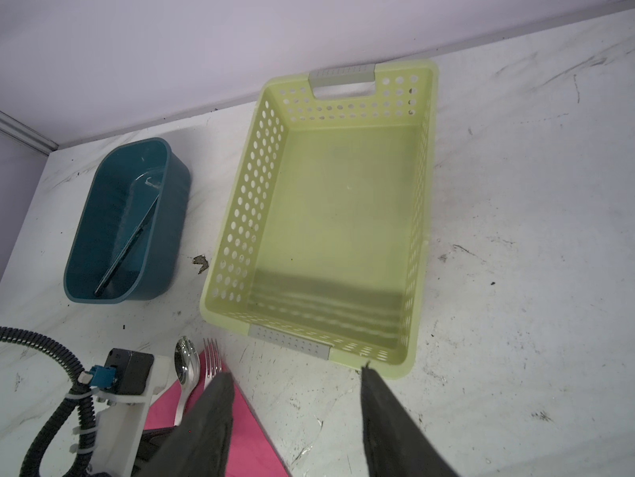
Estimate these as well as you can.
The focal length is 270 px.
[request] In terms of distance from the camera, by what margin does the knife at 130,243 exceed the pale green basket at 245,198? No need to be exact. Answer in a sentence.
[reply] It's 10 cm farther away.
[request] Depth of the teal tub at 81,255 from the viewer? No need to be exact. Tell me briefly.
[reply] Approximately 39 cm.
[request] i need the depth for pixel 364,393
No need to be exact. Tell me briefly.
[reply] Maybe 9 cm.
[request] Let me check the distance from pixel 288,288 to the teal tub at 81,255. No need to be exact. Tell me briefly.
[reply] 34 cm or so.
[request] Of the two, pixel 280,337 and pixel 288,288, which one is farther back? Answer in a sentence.
[reply] Pixel 288,288 is the more distant one.
[request] What is the distance between the camera and pixel 534,401? No need to be exact. Tell me briefly.
[reply] Roughly 26 cm.
